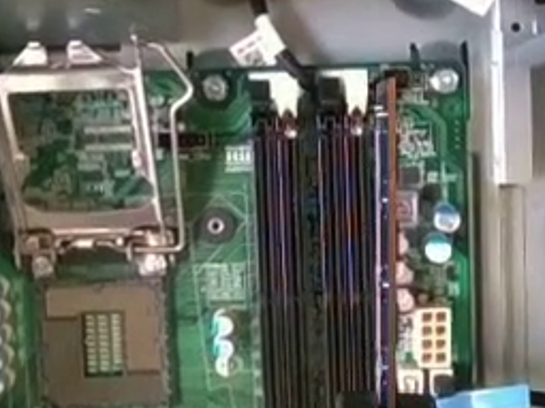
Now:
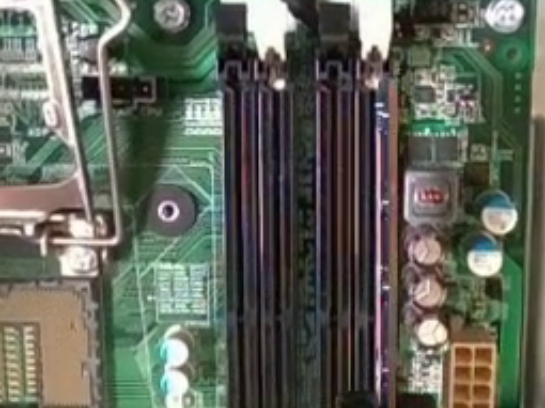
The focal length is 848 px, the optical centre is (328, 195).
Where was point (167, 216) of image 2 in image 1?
[215, 230]
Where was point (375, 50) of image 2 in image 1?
[356, 108]
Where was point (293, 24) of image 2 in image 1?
[301, 92]
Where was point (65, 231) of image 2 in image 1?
[143, 242]
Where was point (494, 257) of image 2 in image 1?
[445, 248]
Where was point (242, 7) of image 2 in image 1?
[266, 82]
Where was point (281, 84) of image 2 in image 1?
[293, 134]
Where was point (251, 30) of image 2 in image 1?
[273, 98]
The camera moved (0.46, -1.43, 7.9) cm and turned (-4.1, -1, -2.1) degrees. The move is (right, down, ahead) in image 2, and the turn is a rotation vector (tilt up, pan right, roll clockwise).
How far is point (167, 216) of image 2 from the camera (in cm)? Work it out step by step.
Match in image 1: (215, 230)
Lens distortion: small
With the camera's turn undone = (215, 230) rotated by (4.1, 1, 2.1) degrees = (230, 165)
Shift in x = 230 - 167 = 63 px
Pixels from centre = 230 - 328 = -98 px
Depth = (focal length × move right - pixels from centre × move ahead) / shift = (848 × 0.46 - (-98) × 7.9) / 63 = (390.08 - (-774.2)) / 63 = 1164.28 / 63 = 18.5 cm
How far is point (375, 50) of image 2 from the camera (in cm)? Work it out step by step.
Match in image 1: (356, 108)
Lens distortion: small
With the camera's turn undone = (356, 108) rotated by (4.1, 1, 2.1) degrees = (376, 47)
Shift in y = 47 - 50 = -3 px, too small to triangulate
Depth by eye ≈ 17.1 cm
